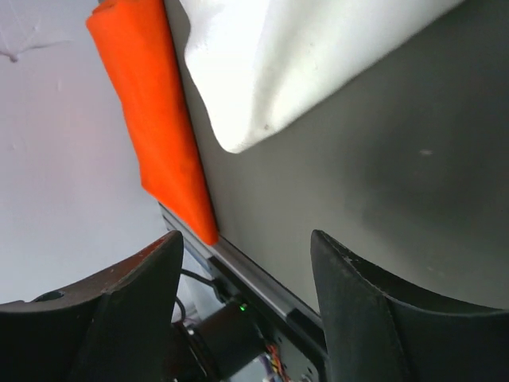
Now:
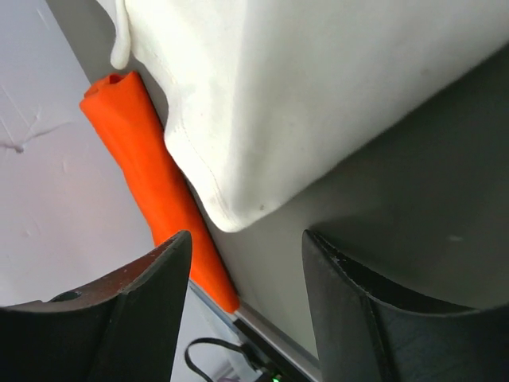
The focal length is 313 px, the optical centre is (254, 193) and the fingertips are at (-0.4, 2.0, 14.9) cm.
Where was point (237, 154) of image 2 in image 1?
[259, 68]
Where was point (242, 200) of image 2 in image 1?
[252, 117]
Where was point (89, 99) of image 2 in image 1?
[98, 15]
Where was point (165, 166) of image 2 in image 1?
[172, 90]
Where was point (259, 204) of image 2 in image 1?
[265, 123]
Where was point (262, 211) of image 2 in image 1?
[266, 131]
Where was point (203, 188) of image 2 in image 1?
[215, 103]
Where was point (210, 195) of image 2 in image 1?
[221, 110]
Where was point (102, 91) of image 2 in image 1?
[117, 7]
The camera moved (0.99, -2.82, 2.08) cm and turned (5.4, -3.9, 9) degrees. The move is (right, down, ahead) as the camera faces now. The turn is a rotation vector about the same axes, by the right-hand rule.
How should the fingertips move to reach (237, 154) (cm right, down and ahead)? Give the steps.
In image 1: (259, 68)
Lens distortion: small
Corrected for the turn = (259, 68) rotated by (-5.4, 3.9, -9) degrees = (263, 100)
Disparity in y = 100 - 154 = -54 px
Pixels from centre = 100 - 193 = -93 px
Depth = (focal length * move down - pixels from centre * move ahead) / disparity = (313 * (-2.82) - (-93) * 2.08) / (-54) = (-882.66 - (-193.44)) / (-54) = -689.22 / (-54) = 12.8 cm
Right of the camera = (x - centre x) * depth / focal length = (237 - 254) * 12.8 / 313 = -0.7 cm
Down from the camera = (y - centre y) * depth / focal length = (154 - 193) * 12.8 / 313 = -1.6 cm
From the fingertips = (right, down, depth) - fingertips = (-0.7, -1.6, 12.8) - (-0.4, 2.0, 14.9) = (-0.3, -3.6, -2.1) cm
Is that point where the fingertips would close? no
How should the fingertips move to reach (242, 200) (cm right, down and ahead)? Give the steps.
In image 1: (252, 117)
Lens distortion: small
Corrected for the turn = (252, 117) rotated by (-5.4, 3.9, -9) degrees = (264, 147)
Disparity in y = 147 - 200 = -53 px
Pixels from centre = 147 - 193 = -46 px
Depth = (focal length * move down - pixels from centre * move ahead) / disparity = (313 * (-2.82) - (-46) * 2.08) / (-53) = (-882.66 - (-95.68)) / (-53) = -786.98 / (-53) = 14.8 cm
Right of the camera = (x - centre x) * depth / focal length = (242 - 254) * 14.8 / 313 = -0.6 cm
Down from the camera = (y - centre y) * depth / focal length = (200 - 193) * 14.8 / 313 = 0.3 cm
From the fingertips = (right, down, depth) - fingertips = (-0.6, 0.3, 14.8) - (-0.4, 2.0, 14.9) = (-0.2, -1.7, -0.1) cm
Is that point where the fingertips would close? maybe
